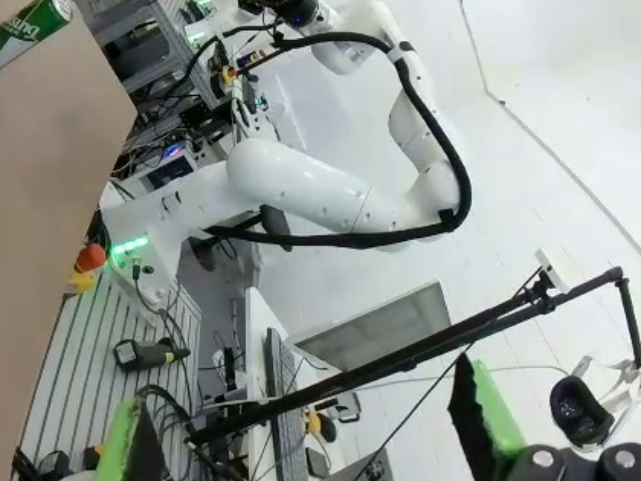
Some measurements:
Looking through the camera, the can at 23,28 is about 0.57 meters away.
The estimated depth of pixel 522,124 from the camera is 3.74 meters.
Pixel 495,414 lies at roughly 0.13 meters from the camera.
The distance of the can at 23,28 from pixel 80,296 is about 0.48 meters.
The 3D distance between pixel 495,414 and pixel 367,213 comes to 0.87 meters.
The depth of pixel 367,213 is 0.99 meters.
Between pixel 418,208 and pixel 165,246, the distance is 0.48 meters.
